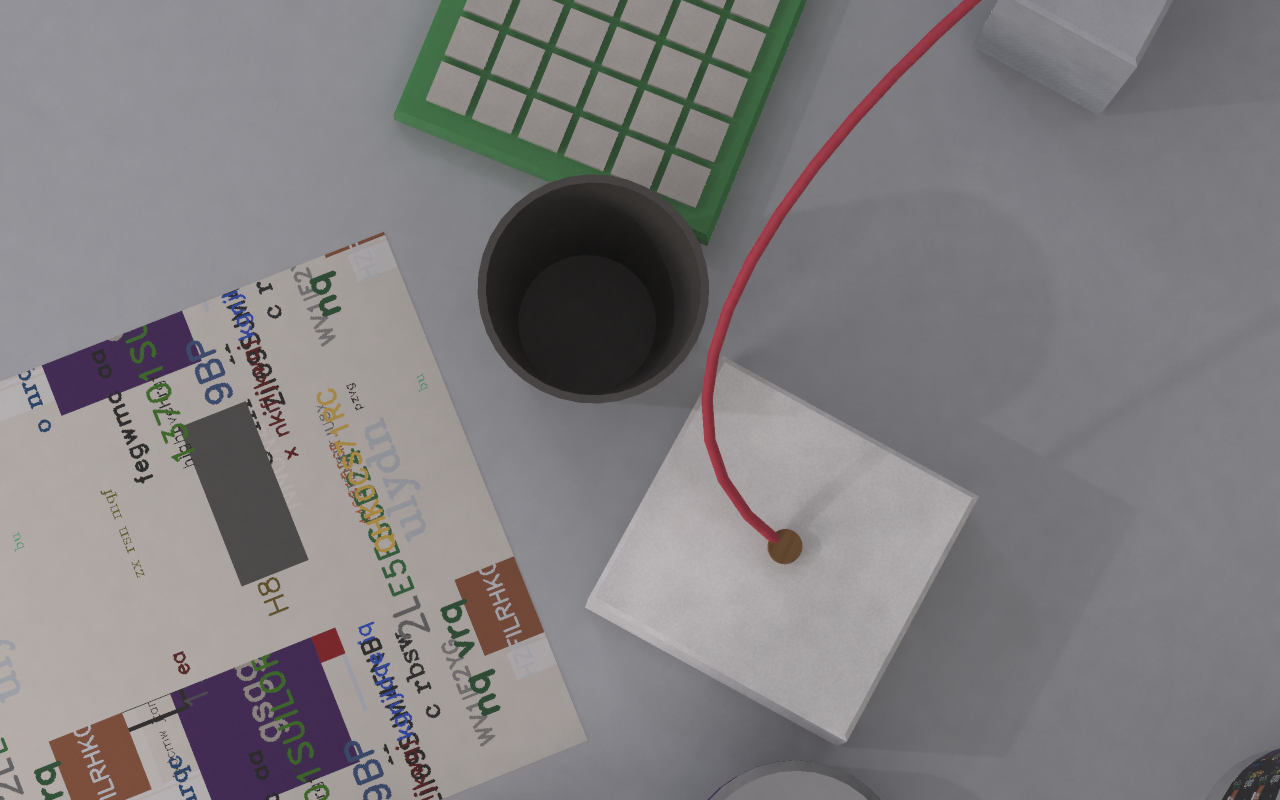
[INFO] sensor-to-cup at (593, 288) distance: 1.58 m.
[INFO] sensor-to-point at (718, 190) distance: 1.58 m.
[INFO] sensor-to-point at (292, 789) distance: 1.56 m.
[INFO] sensor-to-point at (99, 362) distance: 1.58 m.
